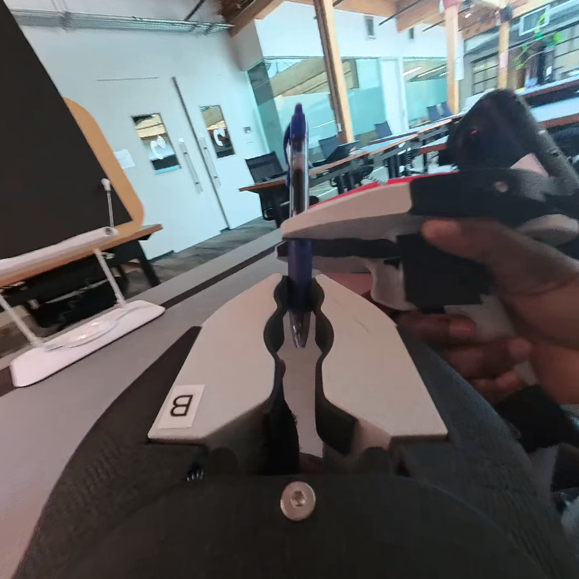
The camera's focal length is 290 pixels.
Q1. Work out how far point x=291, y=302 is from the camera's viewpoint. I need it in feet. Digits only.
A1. 0.4

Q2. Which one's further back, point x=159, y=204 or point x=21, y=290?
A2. point x=159, y=204

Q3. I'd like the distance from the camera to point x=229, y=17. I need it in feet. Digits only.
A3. 16.3

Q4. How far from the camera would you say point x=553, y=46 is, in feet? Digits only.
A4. 15.2

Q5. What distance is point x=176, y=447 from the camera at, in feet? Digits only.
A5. 0.2

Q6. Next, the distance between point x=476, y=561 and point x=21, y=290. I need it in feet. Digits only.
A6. 6.4

